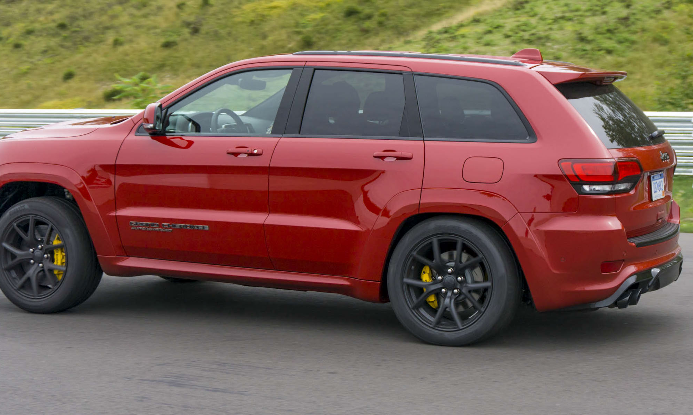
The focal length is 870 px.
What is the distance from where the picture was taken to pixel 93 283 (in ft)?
20.1

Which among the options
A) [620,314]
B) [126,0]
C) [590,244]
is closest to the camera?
[590,244]

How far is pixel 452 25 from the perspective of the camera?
41.8 meters

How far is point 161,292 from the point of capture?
693 cm

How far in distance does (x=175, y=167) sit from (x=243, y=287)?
5.44 feet

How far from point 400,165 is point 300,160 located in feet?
2.11

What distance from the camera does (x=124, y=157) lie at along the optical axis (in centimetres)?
587

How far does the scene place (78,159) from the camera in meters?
5.98

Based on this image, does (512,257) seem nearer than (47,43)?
Yes

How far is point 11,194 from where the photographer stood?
20.9 feet

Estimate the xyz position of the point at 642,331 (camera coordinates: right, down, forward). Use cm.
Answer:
(189, 80, 563)

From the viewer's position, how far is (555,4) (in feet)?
127

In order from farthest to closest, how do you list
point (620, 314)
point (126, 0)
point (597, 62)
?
point (126, 0)
point (597, 62)
point (620, 314)

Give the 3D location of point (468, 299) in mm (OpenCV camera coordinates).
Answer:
(722, 542, 5176)

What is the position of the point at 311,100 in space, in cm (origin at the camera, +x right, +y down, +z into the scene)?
(-22, -68, 554)

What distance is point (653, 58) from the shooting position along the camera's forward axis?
3131 cm

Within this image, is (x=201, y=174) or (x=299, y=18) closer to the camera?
(x=201, y=174)

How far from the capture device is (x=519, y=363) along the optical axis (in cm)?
496

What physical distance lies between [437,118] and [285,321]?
1785mm

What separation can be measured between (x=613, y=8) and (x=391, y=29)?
12.6 metres

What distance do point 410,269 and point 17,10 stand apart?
204 ft

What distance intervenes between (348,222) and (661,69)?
2783 cm

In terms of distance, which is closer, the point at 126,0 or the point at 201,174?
the point at 201,174
